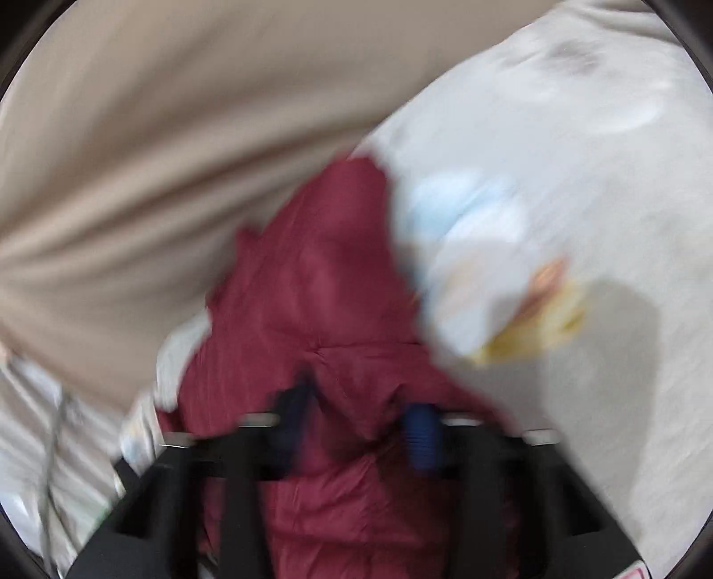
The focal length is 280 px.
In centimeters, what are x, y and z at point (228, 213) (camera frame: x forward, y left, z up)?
(28.5, 15.2, 9.5)

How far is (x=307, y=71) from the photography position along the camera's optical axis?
0.177 m

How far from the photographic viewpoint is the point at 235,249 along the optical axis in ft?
1.105

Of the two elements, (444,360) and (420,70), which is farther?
(420,70)

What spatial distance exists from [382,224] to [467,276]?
0.071m

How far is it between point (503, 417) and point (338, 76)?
276 millimetres

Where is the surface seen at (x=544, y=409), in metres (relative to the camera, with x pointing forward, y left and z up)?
(0.089, -0.078, -0.048)

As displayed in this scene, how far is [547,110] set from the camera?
11.4 centimetres

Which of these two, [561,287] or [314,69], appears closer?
[561,287]

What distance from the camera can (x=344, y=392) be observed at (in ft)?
0.364

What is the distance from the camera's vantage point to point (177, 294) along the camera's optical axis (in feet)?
1.213

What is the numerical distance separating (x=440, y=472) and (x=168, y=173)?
12.35 inches

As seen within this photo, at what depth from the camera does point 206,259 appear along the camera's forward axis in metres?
0.331

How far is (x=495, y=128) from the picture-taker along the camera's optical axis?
0.463 feet

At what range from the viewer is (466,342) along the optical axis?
124 mm

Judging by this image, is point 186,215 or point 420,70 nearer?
point 420,70

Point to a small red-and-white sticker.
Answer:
(633, 574)

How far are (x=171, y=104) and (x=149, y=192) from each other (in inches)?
4.00
